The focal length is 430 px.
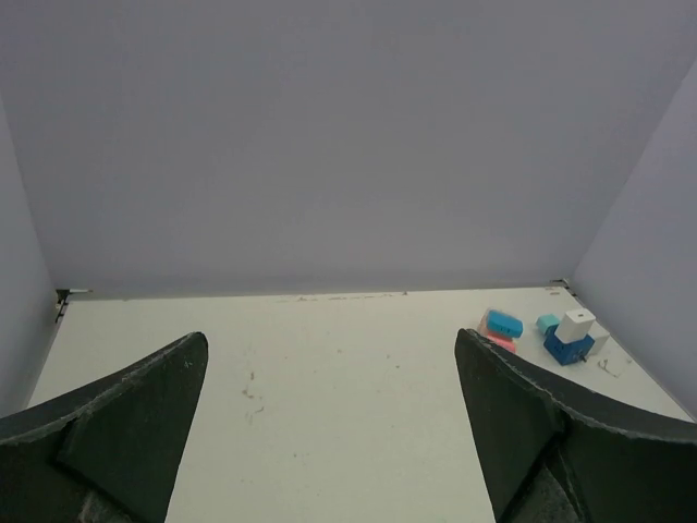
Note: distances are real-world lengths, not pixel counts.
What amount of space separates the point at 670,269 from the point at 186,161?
97.4 centimetres

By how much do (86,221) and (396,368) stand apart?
0.594m

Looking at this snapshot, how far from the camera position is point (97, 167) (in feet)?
2.201

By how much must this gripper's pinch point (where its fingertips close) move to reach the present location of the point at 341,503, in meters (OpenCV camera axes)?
(-0.010, 0.288, 0.403)

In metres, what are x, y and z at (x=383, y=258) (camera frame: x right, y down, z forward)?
(0.061, -0.013, 0.923)

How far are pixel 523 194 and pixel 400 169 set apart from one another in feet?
0.993

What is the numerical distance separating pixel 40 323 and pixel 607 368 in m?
1.057

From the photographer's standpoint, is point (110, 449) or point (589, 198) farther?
point (589, 198)

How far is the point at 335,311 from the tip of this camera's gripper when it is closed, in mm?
712

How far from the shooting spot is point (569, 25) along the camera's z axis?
28.43 inches

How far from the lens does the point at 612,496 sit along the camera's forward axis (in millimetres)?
61

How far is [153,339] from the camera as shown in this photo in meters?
0.716

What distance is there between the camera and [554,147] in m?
0.866

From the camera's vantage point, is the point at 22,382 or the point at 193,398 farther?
the point at 22,382

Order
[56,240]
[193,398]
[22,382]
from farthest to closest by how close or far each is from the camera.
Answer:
[56,240]
[22,382]
[193,398]

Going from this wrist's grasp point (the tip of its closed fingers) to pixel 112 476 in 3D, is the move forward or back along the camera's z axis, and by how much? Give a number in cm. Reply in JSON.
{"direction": "back", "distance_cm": 6.0}

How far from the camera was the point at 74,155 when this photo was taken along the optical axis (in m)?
0.652

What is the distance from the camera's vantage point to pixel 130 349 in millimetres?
690

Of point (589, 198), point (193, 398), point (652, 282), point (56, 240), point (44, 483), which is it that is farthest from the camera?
point (589, 198)

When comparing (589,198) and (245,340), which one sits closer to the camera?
(245,340)

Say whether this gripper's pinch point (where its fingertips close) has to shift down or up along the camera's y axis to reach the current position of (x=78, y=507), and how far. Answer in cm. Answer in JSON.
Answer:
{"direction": "down", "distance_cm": 2.1}

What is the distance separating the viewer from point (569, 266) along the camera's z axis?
3.622 feet

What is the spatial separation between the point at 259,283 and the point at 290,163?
0.877ft

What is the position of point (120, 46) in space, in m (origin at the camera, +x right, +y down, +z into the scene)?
(-0.328, -0.304, 0.584)

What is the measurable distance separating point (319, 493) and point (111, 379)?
534mm

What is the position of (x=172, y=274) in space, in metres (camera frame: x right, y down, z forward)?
(-0.353, 0.017, 0.817)

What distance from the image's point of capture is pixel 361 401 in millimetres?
688
